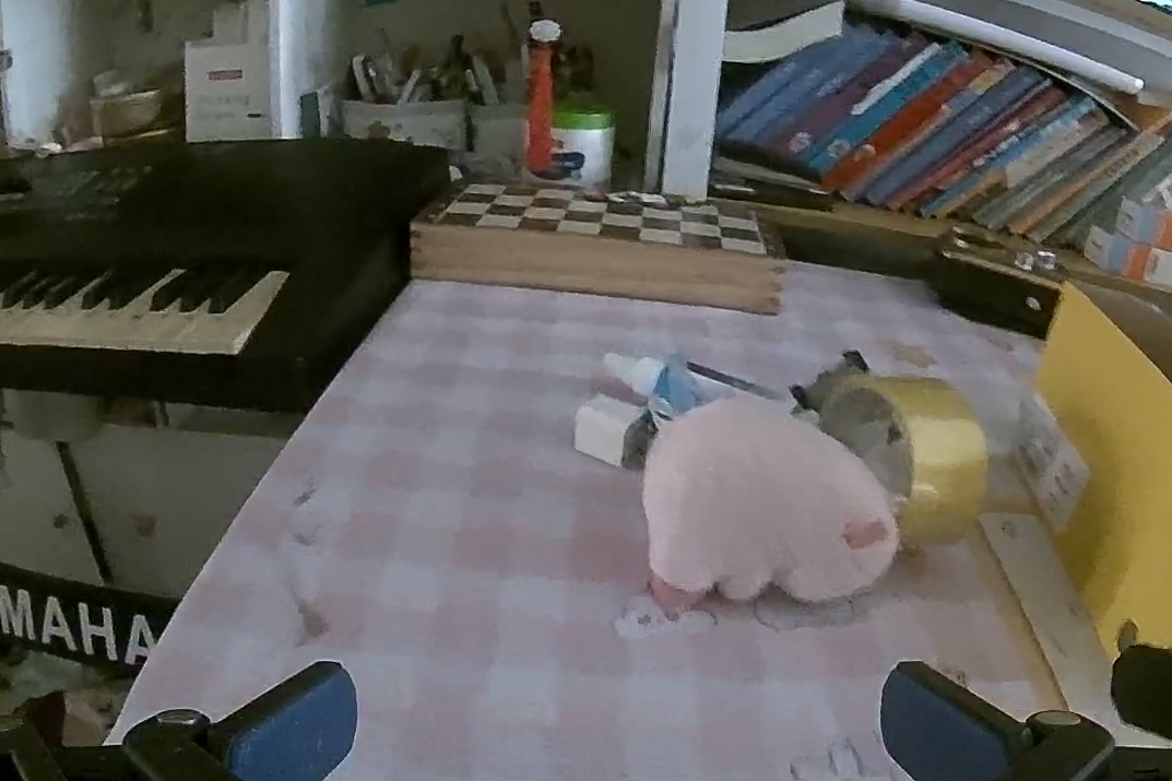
Q1. Can the hand, opened 5 centimetres, get around the pink plush toy at (757, 500)?
[a] Yes
[b] No
A1. [b] No

Q2. How far does the pink plush toy at (757, 500) lie from the point of view of this shot?
[a] 9 centimetres
[b] 5 centimetres
[c] 32 centimetres
[d] 17 centimetres
A2. [c] 32 centimetres

Q3. Camera-to-chessboard range?
[a] 36 centimetres
[b] 98 centimetres
[c] 21 centimetres
[d] 59 centimetres
A3. [d] 59 centimetres

Q4. Not the pixel distance, the real one: how far is the chessboard at (502, 234) from the pink plush toy at (757, 500)?
[a] 57 centimetres
[b] 36 centimetres
A4. [b] 36 centimetres

